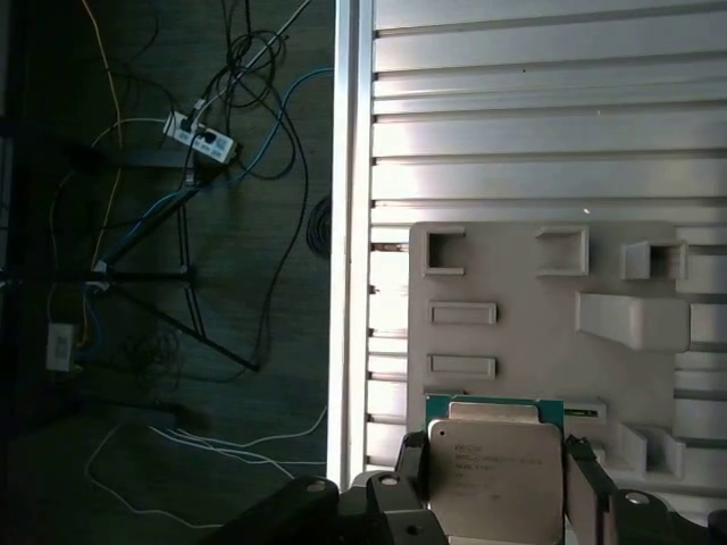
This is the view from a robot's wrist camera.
1. quick check: the cpu seen at (495, 480) or the grey holder tray seen at (512, 284) closer to cam?
cpu
2. quick check: point (135, 16) or point (125, 293) closer to cam?
point (125, 293)
3. quick check: point (262, 241) or point (486, 426) closer to cam?
point (486, 426)
4. quick check: point (402, 179) or point (211, 457) closer to cam?
point (402, 179)
5. What's the distance from my viewpoint to point (53, 277), in centimeters? No need to be exact. Number only.
93
6. Taking depth into account, what's the distance between point (135, 16) and the cpu seen at (495, 480), in centimeters? No need to be exact. Number only.
176
7. Compute the norm of the vector from the grey holder tray seen at (512, 284) to point (53, 277). Measure in centimeters. No need to be exact. Number only.
95
8. need distance point (211, 457) to point (125, 293)
Measure in centimeters. No need to be exact. Number only.
62
